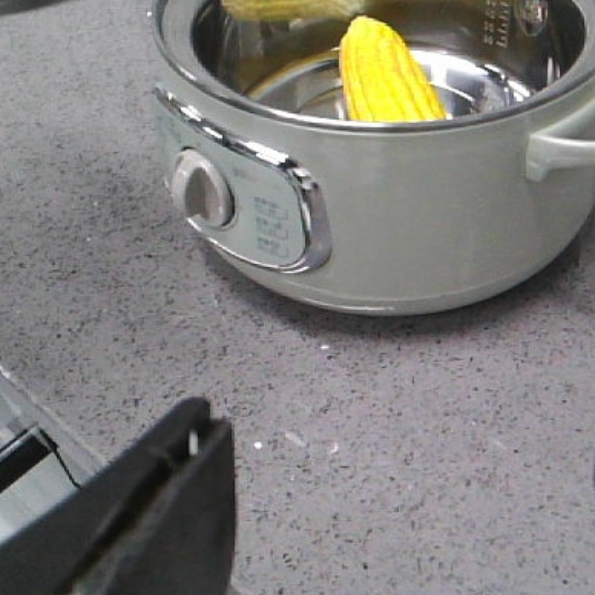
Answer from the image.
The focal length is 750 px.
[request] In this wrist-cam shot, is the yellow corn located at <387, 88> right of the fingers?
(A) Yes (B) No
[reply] (B) No
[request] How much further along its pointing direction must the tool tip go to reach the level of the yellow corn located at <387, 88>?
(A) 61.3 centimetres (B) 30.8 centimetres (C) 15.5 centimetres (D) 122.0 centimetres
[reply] (B) 30.8 centimetres
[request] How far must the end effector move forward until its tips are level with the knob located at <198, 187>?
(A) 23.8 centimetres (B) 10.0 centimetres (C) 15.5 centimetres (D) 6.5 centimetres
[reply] (A) 23.8 centimetres
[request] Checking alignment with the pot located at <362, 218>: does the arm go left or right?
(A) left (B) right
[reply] (A) left
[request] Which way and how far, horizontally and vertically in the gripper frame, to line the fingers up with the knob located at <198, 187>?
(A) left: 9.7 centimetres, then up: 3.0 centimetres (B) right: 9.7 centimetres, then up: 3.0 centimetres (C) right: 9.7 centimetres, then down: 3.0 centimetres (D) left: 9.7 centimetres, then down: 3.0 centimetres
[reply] (D) left: 9.7 centimetres, then down: 3.0 centimetres
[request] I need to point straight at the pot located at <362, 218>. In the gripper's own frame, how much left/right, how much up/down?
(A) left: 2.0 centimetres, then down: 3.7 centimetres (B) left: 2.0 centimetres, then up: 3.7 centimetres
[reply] (A) left: 2.0 centimetres, then down: 3.7 centimetres
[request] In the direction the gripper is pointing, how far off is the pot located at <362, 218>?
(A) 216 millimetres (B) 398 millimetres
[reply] (A) 216 millimetres
